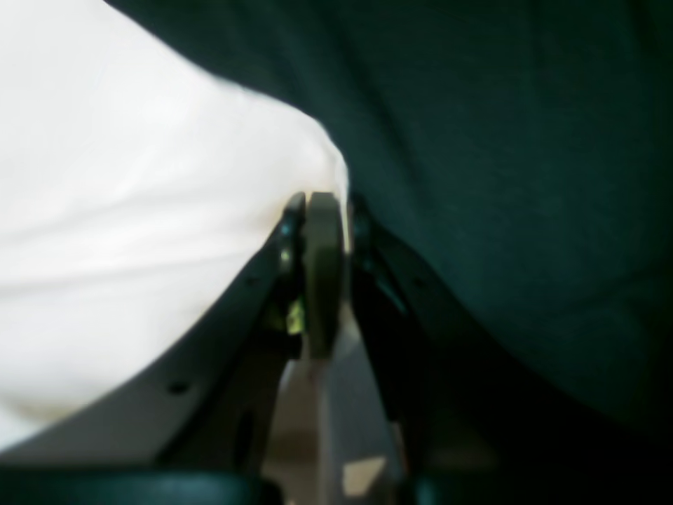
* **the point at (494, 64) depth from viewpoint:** 16.9 cm
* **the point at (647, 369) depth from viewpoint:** 18.0 cm
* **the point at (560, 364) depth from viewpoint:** 17.7 cm
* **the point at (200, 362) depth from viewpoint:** 6.3 cm
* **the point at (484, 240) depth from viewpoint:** 17.3 cm
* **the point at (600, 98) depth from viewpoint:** 17.1 cm
